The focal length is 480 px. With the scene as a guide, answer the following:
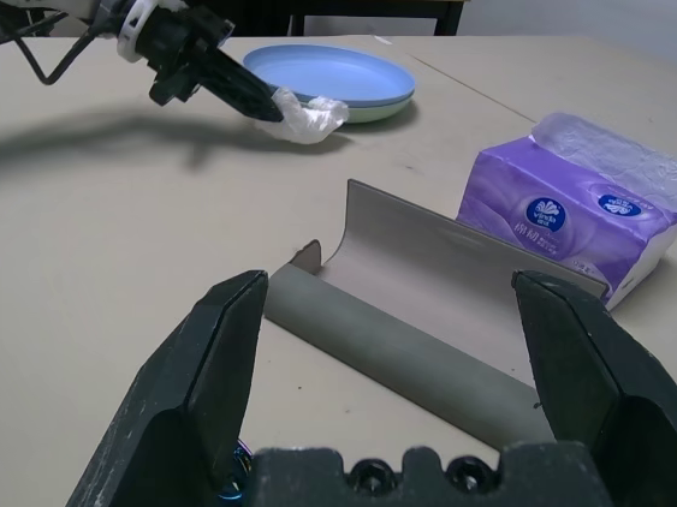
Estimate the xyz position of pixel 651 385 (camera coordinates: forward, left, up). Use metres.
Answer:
(0.077, -0.051, -0.022)

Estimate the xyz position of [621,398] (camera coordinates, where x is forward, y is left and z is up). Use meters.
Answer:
(0.077, -0.046, -0.023)

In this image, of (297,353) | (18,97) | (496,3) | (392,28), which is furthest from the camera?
(392,28)

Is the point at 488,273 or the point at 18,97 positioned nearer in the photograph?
the point at 488,273

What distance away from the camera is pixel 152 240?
0.304 m

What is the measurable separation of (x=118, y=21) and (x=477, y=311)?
1.108ft

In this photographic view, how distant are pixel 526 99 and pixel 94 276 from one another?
23.64 inches

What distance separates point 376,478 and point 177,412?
0.111 feet

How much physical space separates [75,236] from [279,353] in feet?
0.516

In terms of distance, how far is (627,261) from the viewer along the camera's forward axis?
0.272 meters

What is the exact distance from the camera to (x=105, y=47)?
600 mm

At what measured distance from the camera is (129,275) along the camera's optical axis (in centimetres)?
27.5

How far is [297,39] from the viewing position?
29.40 inches

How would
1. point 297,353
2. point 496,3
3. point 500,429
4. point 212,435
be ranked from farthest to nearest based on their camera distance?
point 496,3 → point 297,353 → point 500,429 → point 212,435

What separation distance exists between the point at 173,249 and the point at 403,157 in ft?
0.791

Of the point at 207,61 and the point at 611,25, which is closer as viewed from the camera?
the point at 207,61

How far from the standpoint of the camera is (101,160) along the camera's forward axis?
37.5cm

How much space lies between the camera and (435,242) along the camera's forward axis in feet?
0.921

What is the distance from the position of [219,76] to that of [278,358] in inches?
9.94

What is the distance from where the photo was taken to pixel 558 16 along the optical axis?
1.376m

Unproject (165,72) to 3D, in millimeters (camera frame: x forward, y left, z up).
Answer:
(369, 135, 141)

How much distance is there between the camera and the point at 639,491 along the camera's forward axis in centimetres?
7.5

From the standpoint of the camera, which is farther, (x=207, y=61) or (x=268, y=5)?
(x=268, y=5)
